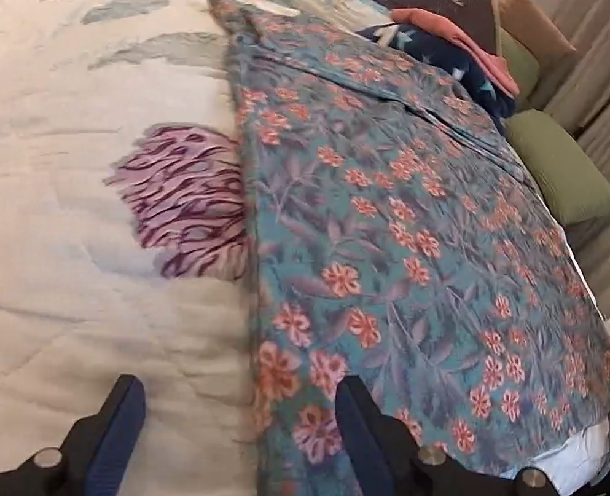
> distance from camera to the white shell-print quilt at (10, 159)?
15.4 centimeters
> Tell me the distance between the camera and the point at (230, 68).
26.2 centimeters
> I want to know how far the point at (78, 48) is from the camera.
26.0 centimeters
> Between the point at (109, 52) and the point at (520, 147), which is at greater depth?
the point at (520, 147)
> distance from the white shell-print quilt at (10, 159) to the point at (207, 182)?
11.3 centimeters
